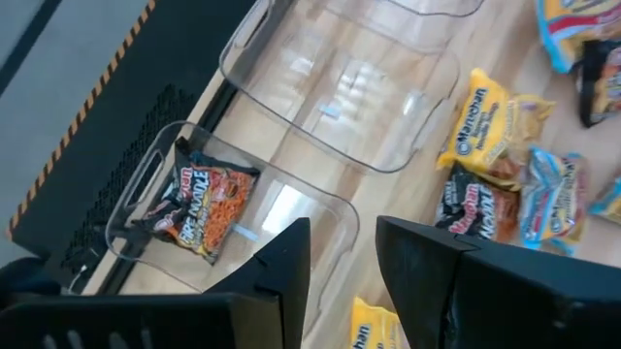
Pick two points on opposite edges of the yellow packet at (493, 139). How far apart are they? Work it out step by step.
Physical size ≈ 11.9 cm
Endpoints: (480, 174), (511, 94)
Size in pixels = √((511 - 480)² + (174 - 94)²) = 86 px
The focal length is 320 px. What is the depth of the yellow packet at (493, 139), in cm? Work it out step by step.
Distance from the camera = focal length · physical size / size in pixels = 320 · 11.9 / 86 = 44.3 cm
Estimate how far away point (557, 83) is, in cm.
46.8
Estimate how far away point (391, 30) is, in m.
0.488
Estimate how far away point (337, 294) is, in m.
0.434
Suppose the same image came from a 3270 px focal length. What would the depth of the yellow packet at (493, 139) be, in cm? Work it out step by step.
Distance from the camera = focal length · physical size / size in pixels = 3270 · 11.9 / 86 = 452.5 cm
